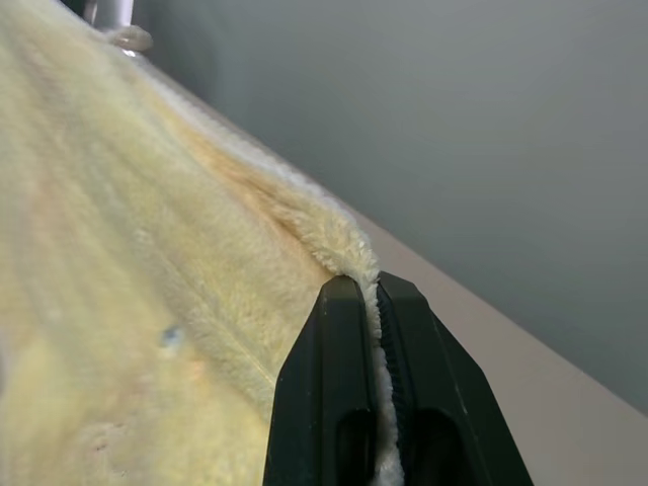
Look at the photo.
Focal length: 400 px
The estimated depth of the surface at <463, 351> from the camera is 7.0 centimetres.
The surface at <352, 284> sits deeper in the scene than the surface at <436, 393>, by 2.5 centimetres.
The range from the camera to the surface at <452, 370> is 6.7 centimetres.
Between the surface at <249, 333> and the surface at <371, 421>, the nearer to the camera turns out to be the surface at <371, 421>.
